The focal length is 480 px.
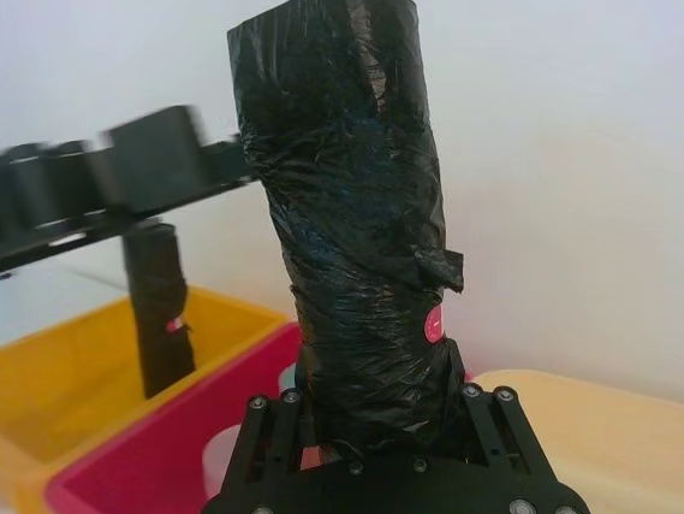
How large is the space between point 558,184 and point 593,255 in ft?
0.211

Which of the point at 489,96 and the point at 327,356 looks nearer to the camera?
the point at 327,356

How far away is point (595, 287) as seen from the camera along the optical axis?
15.06 inches

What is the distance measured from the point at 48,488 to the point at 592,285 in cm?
40.2

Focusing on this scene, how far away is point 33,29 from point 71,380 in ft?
1.634

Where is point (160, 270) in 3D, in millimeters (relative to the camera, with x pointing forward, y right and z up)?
(403, -153, -11)

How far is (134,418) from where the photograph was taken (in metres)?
0.325

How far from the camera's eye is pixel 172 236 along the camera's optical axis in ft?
1.334

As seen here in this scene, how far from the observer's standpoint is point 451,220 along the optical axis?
0.427 meters

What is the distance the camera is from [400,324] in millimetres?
124

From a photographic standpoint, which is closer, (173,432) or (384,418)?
(384,418)

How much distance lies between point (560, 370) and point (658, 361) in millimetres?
75

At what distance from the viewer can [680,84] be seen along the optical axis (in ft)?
1.048

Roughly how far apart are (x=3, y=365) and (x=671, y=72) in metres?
0.570

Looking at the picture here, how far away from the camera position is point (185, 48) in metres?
0.526

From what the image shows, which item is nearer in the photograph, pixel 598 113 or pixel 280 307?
pixel 598 113

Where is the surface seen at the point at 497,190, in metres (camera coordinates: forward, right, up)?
(0.400, 0.132, 0.056)

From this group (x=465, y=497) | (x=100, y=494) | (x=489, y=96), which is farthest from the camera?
(x=489, y=96)

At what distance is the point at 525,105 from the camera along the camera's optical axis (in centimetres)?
37.1

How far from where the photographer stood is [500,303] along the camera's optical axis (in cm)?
42.6

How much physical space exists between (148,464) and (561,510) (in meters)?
0.301

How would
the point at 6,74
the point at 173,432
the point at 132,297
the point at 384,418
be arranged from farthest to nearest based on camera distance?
1. the point at 6,74
2. the point at 132,297
3. the point at 173,432
4. the point at 384,418

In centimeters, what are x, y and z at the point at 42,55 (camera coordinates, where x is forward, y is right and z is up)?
(65.6, -41.2, 27.7)
